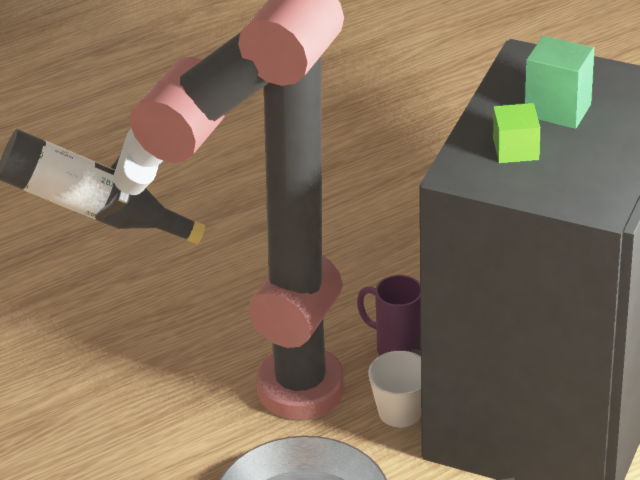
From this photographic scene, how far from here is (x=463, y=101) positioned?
360.8 cm

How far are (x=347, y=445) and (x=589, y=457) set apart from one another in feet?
1.101

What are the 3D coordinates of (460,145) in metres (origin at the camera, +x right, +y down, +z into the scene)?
(0.179, -0.121, 2.725)

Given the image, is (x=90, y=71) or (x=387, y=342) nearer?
(x=387, y=342)

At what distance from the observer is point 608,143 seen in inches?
106.95

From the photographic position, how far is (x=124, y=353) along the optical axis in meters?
3.165

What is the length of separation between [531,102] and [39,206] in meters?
1.006

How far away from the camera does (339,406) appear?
3064mm

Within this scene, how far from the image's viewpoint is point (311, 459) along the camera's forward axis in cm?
296.2

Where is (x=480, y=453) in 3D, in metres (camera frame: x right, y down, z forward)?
(0.220, 0.292, 2.924)

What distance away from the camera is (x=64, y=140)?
11.699 ft

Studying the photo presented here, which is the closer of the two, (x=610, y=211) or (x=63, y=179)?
(x=610, y=211)

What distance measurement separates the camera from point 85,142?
140.14 inches

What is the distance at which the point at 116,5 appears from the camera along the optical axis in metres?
3.866

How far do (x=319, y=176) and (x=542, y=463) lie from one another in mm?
495

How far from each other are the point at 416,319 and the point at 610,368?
428 mm

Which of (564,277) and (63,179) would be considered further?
(63,179)
